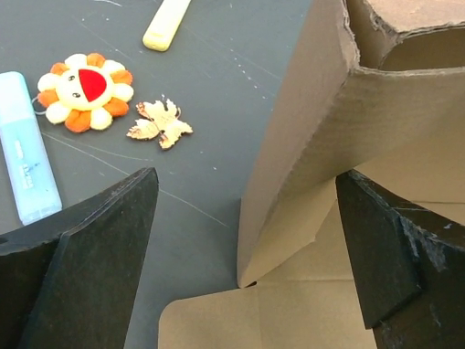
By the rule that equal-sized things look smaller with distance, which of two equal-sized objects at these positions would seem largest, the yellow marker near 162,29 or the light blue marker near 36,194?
the light blue marker

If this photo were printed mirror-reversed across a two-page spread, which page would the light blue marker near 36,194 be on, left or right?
right

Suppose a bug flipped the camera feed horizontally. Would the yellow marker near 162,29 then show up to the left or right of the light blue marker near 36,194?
left

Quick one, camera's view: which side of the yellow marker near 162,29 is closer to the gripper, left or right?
right

